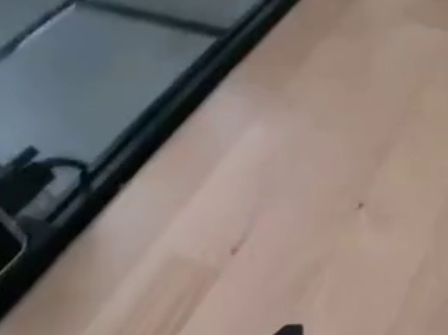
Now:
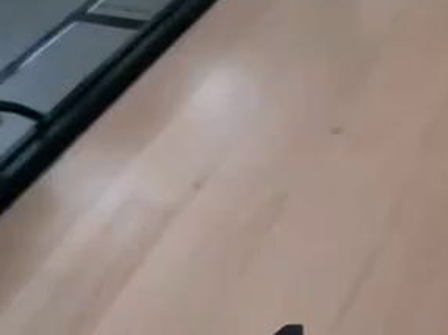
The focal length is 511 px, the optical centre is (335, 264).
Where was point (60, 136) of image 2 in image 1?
[103, 190]
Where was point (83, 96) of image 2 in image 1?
[125, 148]
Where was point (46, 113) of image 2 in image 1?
[89, 164]
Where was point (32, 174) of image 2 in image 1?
[79, 225]
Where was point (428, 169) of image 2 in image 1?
[441, 250]
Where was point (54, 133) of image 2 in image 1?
[97, 186]
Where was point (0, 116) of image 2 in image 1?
[54, 172]
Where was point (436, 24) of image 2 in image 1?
out of view
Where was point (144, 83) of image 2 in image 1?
[182, 139]
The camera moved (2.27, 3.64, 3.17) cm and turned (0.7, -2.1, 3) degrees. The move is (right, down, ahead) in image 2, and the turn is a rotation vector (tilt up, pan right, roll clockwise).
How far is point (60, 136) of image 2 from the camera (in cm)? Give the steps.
Same point in image 1: (103, 190)
Lens distortion: small
Corrected for the turn = (103, 190) rotated by (-0.7, 2.1, -3) degrees = (122, 209)
Disparity in y = 209 - 136 = 73 px
Pixels from centre = 209 - 264 = -55 px
Depth = (focal length * move down - pixels from centre * move ahead) / disparity = (511 * 3.64 - (-55) * 3.17) / 73 = (1860.04 - (-174.35)) / 73 = 2034.39 / 73 = 27.9 cm
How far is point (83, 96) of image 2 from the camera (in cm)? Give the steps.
Same point in image 1: (125, 148)
Lens distortion: small
Corrected for the turn = (125, 148) rotated by (-0.7, 2.1, -3) degrees = (142, 167)
Disparity in y = 167 - 96 = 71 px
Pixels from centre = 167 - 264 = -97 px
Depth = (focal length * move down - pixels from centre * move ahead) / disparity = (511 * 3.64 - (-97) * 3.17) / 71 = (1860.04 - (-307.49)) / 71 = 2167.53 / 71 = 30.5 cm
